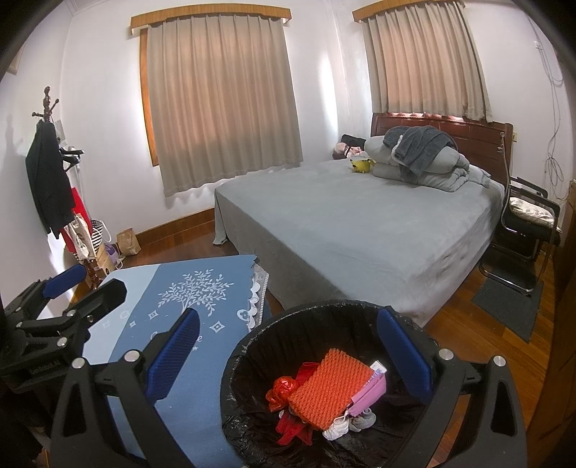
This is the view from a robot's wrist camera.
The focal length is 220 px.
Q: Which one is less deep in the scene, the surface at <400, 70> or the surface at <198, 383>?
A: surface at <198, 383>
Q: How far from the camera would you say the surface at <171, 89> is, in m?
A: 1.56
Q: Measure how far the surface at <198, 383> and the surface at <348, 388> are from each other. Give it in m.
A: 0.25
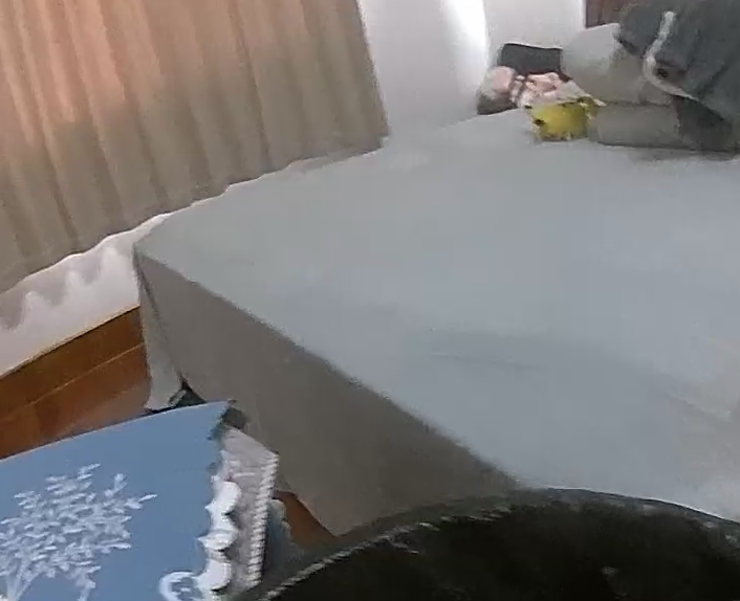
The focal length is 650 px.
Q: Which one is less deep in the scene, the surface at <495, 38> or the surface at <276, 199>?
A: surface at <276, 199>
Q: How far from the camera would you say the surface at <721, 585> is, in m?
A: 0.25
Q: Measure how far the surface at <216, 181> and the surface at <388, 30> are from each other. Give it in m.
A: 1.02
